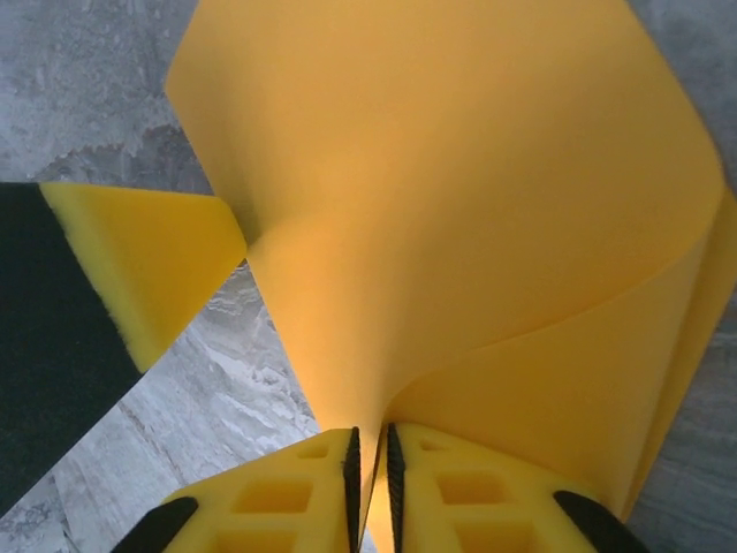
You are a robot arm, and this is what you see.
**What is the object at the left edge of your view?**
It looks like a yellow sponge with a dark green scouring side.

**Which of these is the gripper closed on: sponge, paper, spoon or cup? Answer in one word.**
Paper

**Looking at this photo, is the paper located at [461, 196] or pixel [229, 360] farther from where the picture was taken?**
That would be pixel [229, 360].

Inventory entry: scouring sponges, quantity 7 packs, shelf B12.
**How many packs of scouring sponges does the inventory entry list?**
7 packs

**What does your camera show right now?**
Two yellow gripper fingers are pinching a folded yellow-orange paper item above a grey, stone-patterned surface, with a yellow and dark green sponge to the left.

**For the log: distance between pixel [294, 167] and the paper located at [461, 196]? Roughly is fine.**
It comes to 0.04 m.

